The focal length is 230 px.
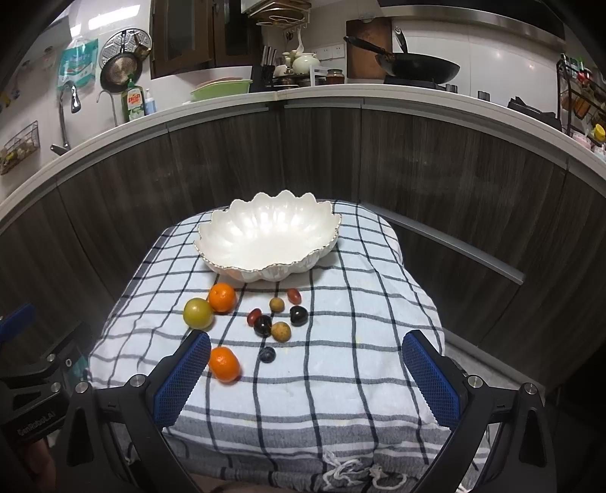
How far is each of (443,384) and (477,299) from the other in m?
0.701

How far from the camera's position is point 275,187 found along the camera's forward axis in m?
0.972

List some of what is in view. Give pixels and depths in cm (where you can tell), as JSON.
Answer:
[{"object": "cloth", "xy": [341, 360], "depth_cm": 27.7}, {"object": "wok", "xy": [417, 68]}, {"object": "green fruit", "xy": [198, 312], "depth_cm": 30.6}, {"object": "white scalloped bowl", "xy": [269, 243], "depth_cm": 49.4}]

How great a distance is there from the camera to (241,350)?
0.296 m

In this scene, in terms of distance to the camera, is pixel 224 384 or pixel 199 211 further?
pixel 199 211

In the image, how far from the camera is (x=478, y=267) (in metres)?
0.535

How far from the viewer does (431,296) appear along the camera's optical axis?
70.8 centimetres

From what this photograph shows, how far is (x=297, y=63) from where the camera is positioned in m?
0.956

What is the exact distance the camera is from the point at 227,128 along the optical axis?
69.1 cm

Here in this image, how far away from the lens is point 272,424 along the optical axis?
214 millimetres

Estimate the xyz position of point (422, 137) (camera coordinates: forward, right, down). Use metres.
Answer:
(0.489, 0.299, -0.321)

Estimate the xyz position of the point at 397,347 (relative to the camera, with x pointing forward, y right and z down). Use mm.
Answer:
(277, 120, 114)

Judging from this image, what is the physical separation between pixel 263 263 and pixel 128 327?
28.9 cm

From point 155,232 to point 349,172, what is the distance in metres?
0.683

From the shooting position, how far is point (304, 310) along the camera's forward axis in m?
0.327

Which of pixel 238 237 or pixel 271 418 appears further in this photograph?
pixel 238 237

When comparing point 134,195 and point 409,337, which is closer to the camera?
point 409,337

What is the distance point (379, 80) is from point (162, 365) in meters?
1.315
